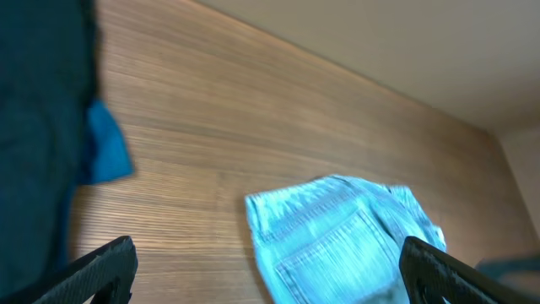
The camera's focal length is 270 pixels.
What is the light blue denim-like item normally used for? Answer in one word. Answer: Wearing
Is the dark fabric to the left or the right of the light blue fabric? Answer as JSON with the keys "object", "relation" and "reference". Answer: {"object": "dark fabric", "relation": "left of", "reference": "light blue fabric"}
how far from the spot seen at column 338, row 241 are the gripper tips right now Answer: 25.4 centimetres
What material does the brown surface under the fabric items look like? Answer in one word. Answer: Wood
